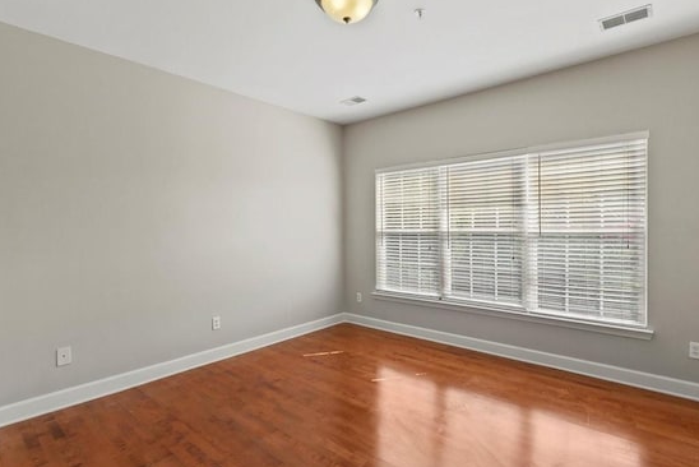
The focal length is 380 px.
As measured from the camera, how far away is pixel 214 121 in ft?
12.4

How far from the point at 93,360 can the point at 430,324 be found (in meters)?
3.20

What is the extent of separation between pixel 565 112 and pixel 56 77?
410 cm

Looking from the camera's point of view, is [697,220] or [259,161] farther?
[259,161]

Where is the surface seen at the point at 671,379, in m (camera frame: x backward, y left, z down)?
(-2.88, -2.44, 1.10)

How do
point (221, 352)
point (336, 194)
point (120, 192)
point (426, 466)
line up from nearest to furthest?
point (426, 466), point (120, 192), point (221, 352), point (336, 194)

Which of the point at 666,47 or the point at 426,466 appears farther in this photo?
the point at 666,47

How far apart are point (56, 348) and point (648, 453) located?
3927mm

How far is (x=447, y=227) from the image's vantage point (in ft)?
13.8

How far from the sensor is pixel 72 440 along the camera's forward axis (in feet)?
7.94

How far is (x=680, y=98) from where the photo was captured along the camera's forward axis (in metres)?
2.79

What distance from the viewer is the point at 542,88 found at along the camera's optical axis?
3455mm

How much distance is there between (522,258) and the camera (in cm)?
363

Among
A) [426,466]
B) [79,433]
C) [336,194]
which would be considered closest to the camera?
[426,466]

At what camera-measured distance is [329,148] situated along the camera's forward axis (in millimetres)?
5019

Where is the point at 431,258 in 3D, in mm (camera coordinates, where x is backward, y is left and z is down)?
(-4357, -945, 282)

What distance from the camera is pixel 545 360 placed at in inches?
137

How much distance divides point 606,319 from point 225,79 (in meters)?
3.97

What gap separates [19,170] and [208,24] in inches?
65.2

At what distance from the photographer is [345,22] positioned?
234 centimetres

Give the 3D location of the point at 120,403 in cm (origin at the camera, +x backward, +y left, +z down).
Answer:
(-292, 171, 127)

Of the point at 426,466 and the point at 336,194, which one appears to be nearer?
the point at 426,466

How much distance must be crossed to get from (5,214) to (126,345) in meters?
1.30
